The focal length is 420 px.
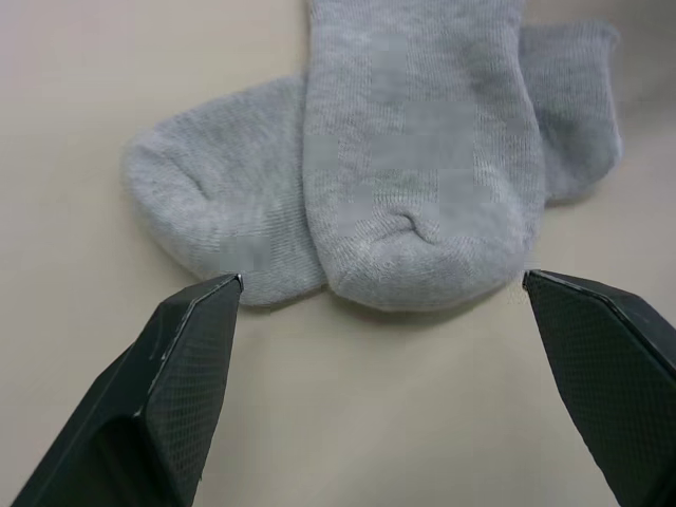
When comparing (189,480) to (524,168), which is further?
(524,168)

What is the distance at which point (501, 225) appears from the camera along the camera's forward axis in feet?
0.378

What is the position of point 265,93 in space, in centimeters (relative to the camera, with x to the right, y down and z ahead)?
(-2.3, -5.1, 13.3)

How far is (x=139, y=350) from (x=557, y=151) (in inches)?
5.33

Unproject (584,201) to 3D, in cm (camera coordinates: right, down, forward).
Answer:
(8.2, -1.7, 13.7)

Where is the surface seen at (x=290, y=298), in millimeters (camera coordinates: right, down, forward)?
(-13, 13, 118)

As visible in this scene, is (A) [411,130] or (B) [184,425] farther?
(A) [411,130]

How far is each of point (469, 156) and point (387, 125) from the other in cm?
2.7

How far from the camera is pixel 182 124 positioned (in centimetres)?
12.3

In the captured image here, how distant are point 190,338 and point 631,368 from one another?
0.071 meters

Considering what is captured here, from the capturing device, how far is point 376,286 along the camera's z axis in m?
0.106

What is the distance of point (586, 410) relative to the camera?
75mm

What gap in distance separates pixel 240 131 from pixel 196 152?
0.015 meters

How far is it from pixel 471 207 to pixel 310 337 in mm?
59

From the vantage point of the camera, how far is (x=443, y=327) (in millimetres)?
117

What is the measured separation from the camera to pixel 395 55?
0.461 ft

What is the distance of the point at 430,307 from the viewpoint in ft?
0.365

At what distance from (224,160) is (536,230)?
9.6cm

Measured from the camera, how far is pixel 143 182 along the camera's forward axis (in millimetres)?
115

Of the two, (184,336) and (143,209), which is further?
(143,209)

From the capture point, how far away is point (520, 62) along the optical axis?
14.0 cm
